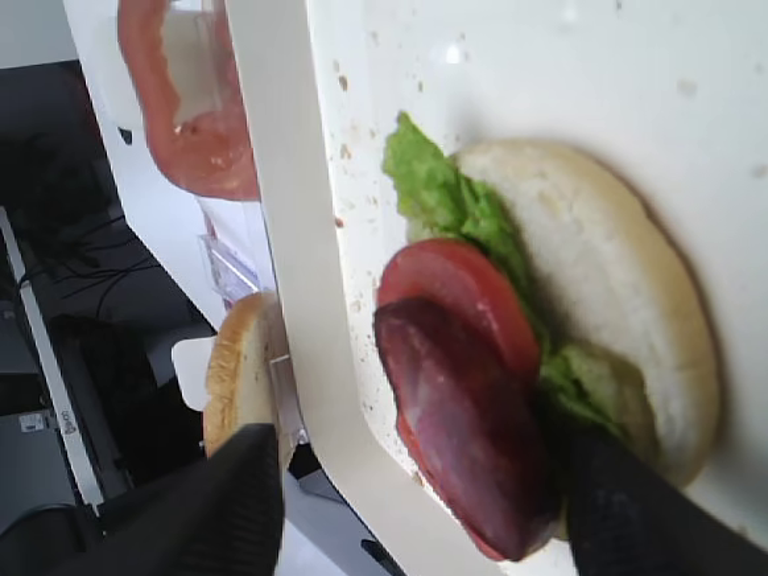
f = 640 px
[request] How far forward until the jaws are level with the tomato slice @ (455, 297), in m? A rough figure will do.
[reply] 0.02 metres
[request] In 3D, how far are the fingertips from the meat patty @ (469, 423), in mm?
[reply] 13 millimetres
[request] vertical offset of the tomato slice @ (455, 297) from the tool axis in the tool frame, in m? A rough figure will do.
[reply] Up: 0.03 metres
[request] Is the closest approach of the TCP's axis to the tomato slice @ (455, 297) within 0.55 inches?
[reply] No
